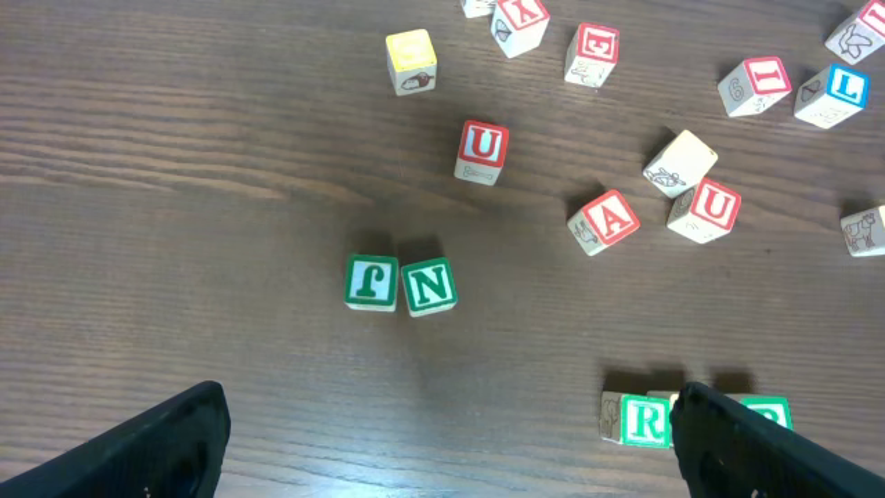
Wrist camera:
Would you mind estimating how wide the yellow block at (410, 47) is? [mm] Digits only. Answer: 30
Exceeds 10 millimeters in width: the green-lettered cube at (374, 270)? Answer: yep
Teleop here, how wide is the red-lettered cube at (603, 222) so I can set the jaws? [mm] Digits only. Answer: 40
Report the depth value at the yellow block at (410, 47). [mm] Digits only. Answer: 311
